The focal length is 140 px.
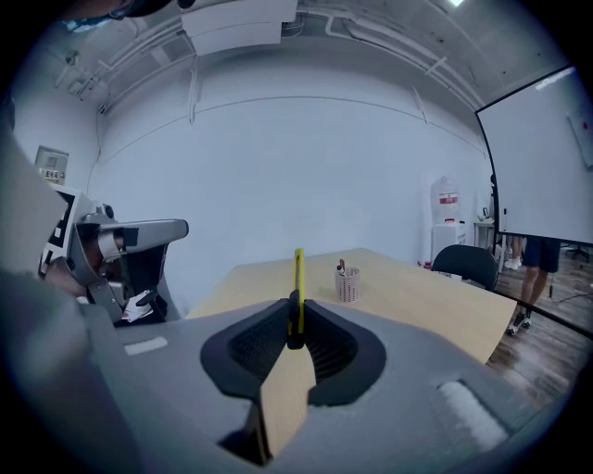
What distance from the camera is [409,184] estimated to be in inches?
40.88

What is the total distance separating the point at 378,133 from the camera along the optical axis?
0.968 meters

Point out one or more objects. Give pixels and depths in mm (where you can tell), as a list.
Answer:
- cup [348,283]: 388 mm
- knife [299,277]

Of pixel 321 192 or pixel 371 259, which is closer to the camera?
pixel 371 259

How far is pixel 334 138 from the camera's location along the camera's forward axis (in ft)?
3.104

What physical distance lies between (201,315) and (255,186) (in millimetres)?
827

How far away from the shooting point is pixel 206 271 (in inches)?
38.01

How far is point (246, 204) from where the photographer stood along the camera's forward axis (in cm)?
94.6

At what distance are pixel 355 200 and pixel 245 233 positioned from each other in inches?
33.73

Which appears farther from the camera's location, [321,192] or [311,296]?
[321,192]

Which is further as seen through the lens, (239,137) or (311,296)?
(239,137)

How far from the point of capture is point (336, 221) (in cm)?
101.6

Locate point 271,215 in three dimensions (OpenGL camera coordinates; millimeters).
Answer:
(-183, 129, -971)

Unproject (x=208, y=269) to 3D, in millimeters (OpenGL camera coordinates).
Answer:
(-692, -284, -966)

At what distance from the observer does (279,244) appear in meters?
0.998

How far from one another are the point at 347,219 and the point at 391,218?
0.414 m

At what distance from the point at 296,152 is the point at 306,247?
0.704 meters

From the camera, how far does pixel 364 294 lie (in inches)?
16.91
